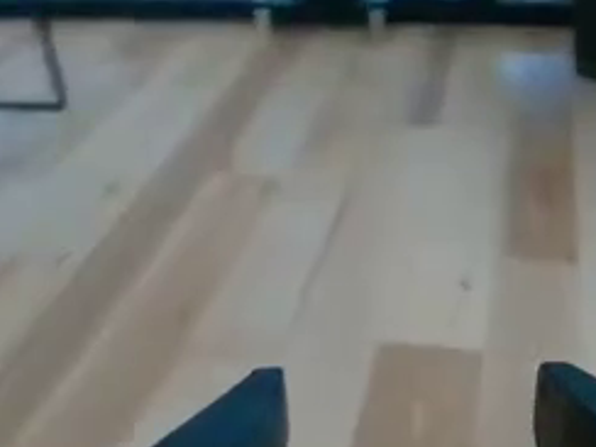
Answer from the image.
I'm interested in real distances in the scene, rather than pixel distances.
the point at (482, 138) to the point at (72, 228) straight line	263 mm.
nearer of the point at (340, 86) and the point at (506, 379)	The point at (506, 379).
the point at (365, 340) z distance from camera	353 mm.
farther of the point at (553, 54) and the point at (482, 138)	The point at (553, 54).
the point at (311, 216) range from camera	447 mm.
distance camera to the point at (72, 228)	454 mm.
